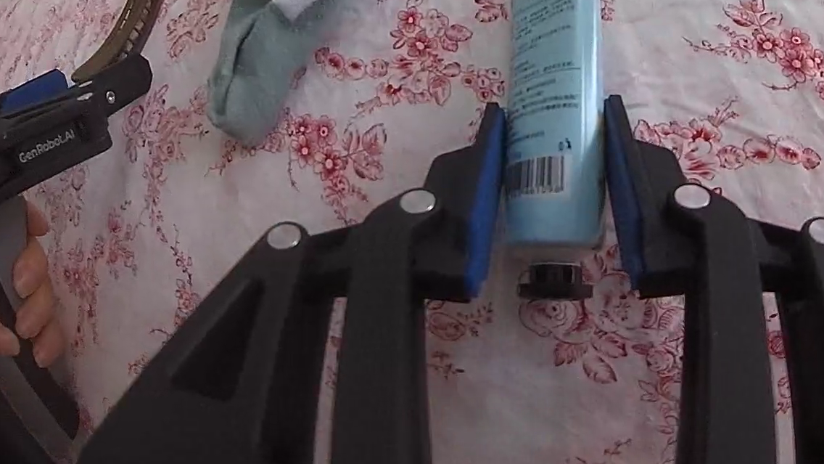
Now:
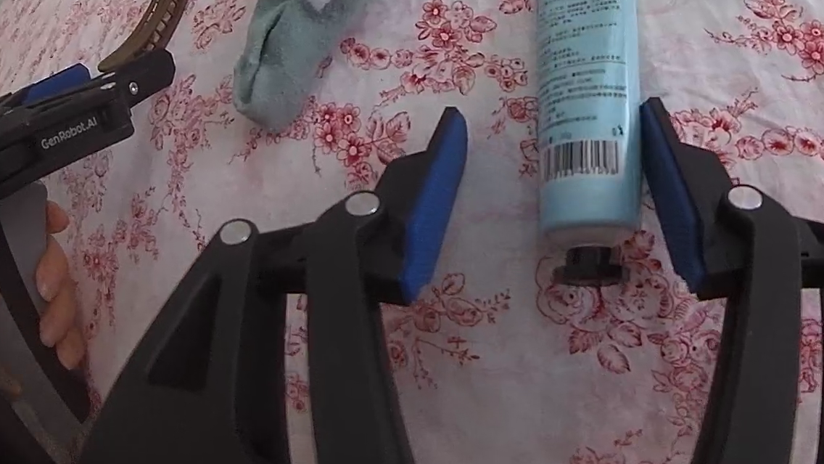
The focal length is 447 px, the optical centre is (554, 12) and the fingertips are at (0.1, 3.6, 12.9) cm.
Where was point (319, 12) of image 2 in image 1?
[293, 22]
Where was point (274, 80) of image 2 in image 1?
[248, 91]
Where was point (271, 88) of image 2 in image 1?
[245, 99]
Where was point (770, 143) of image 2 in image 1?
[752, 152]
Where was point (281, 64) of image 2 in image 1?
[255, 75]
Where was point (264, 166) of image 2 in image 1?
[240, 179]
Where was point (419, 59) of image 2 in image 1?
[395, 70]
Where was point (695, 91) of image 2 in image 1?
[673, 102]
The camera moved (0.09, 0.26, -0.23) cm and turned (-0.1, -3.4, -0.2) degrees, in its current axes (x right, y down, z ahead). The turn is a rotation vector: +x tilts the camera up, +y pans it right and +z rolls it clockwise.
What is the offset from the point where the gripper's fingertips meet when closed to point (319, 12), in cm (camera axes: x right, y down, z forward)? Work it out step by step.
Match in image 1: (293, 22)
Lens distortion: too large to triangulate
Depth ≈ 14.1 cm
Right of the camera ≈ -8.2 cm
Down from the camera ≈ 0.0 cm
From the fingertips = (right, down, depth) − fingertips = (-8.2, 0.0, 14.1) − (0.1, 3.6, 12.9) = (-8.3, -3.6, 1.2) cm
Between the fingers? no
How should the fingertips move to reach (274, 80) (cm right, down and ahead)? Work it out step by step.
Match in image 1: (248, 91)
Lens distortion: too large to triangulate
Depth ≈ 12.7 cm
Right of the camera ≈ -9.4 cm
Down from the camera ≈ 2.3 cm
From the fingertips = (right, down, depth) − fingertips = (-9.4, 2.3, 12.7) − (0.1, 3.6, 12.9) = (-9.5, -1.3, -0.2) cm
Between the fingers? no
